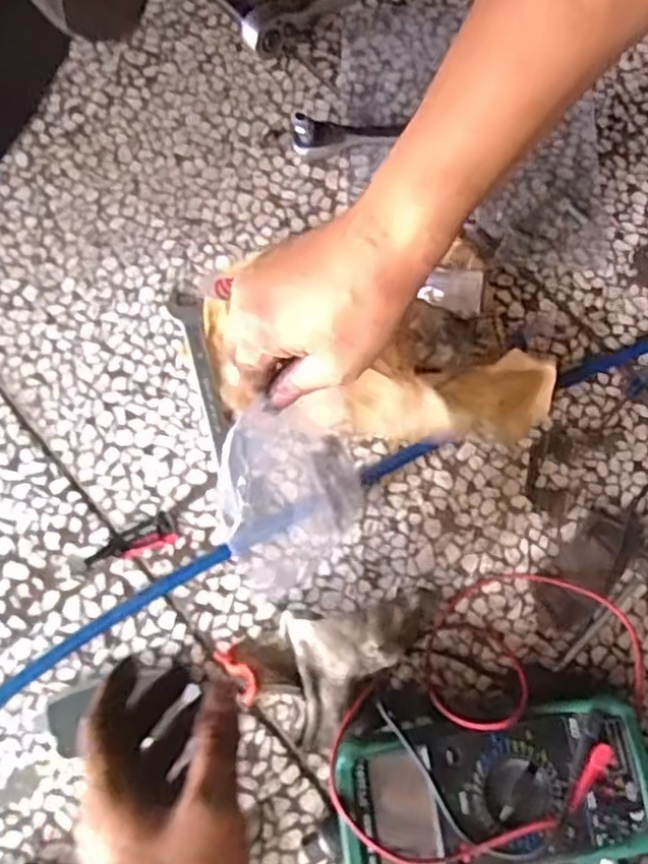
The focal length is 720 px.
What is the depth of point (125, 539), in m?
0.530
